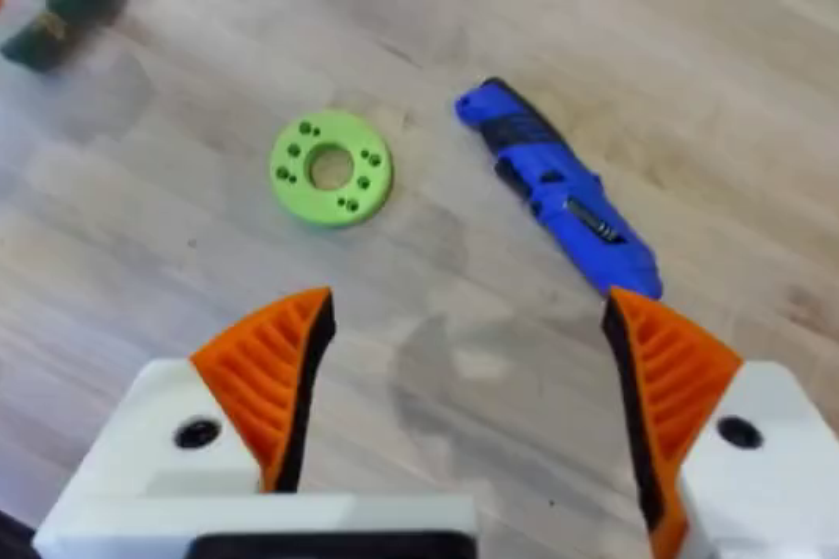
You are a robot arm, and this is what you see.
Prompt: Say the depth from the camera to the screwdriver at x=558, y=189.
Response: About 41 centimetres

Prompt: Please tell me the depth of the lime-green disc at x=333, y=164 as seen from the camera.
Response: About 45 centimetres

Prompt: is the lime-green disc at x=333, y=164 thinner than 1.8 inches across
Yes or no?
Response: No

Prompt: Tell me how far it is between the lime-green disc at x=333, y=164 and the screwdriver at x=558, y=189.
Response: About 17 centimetres

